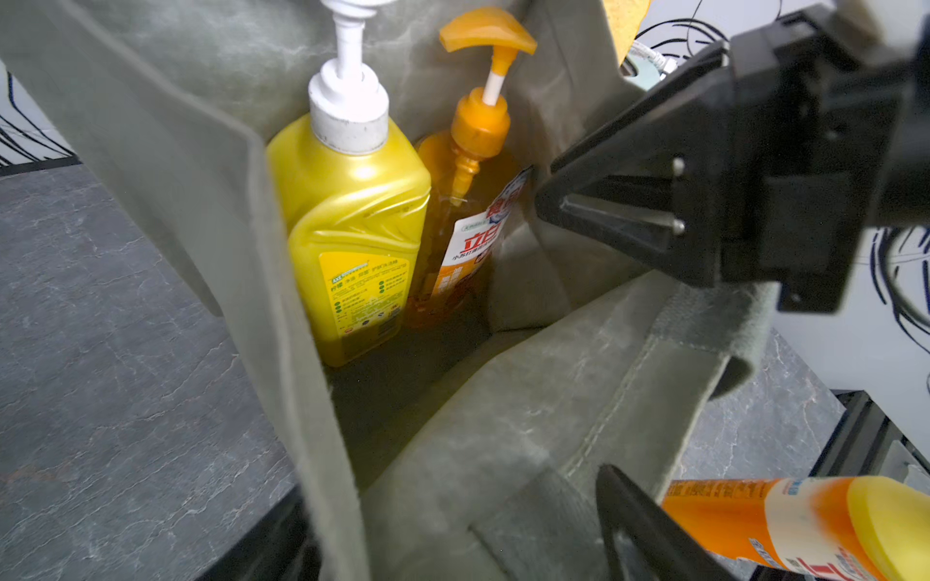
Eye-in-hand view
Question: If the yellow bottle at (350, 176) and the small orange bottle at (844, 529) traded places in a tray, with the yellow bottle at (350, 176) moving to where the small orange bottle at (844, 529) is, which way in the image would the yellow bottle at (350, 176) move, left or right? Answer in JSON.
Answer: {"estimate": "right"}

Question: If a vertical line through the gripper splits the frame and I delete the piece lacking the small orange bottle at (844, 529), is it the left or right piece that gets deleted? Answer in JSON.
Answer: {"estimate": "left"}

